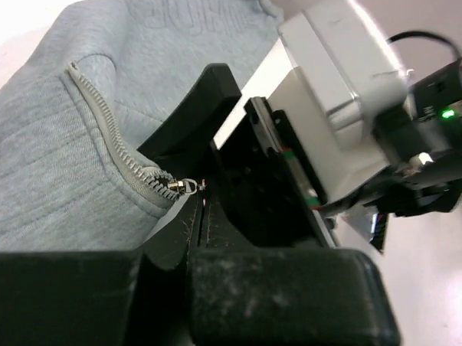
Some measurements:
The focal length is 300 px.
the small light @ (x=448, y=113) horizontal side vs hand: right
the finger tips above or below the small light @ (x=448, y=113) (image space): below
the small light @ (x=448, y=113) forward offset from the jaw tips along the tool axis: 0.027 m
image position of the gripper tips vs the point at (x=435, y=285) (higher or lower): higher
